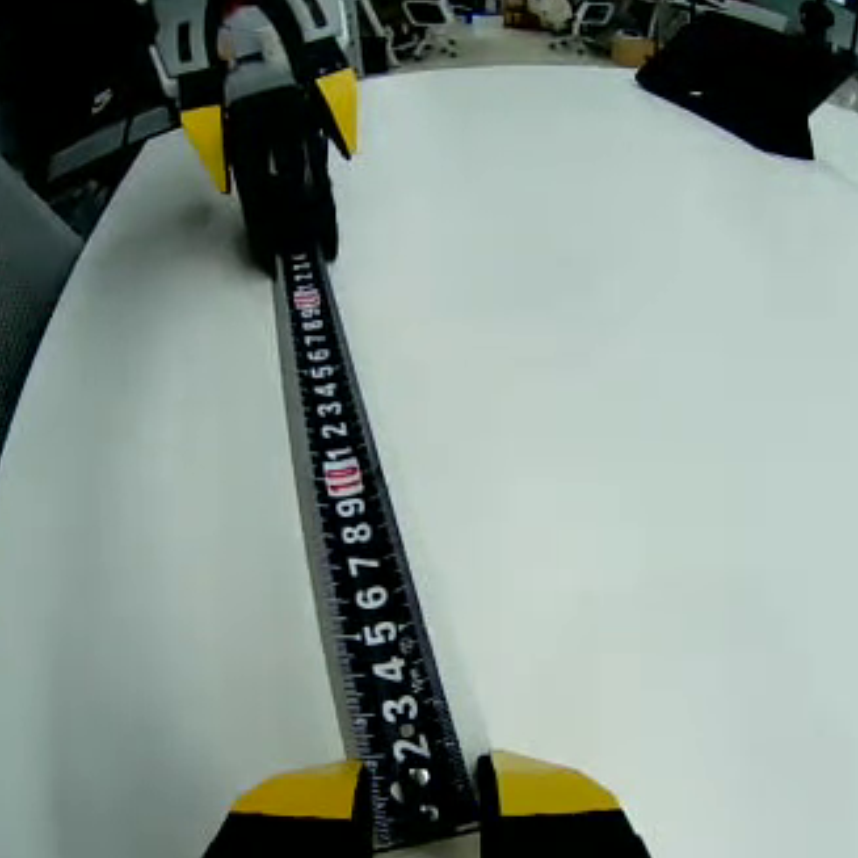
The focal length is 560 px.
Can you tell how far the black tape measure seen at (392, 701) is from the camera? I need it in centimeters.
12.5 cm
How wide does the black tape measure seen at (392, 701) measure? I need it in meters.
0.027 m
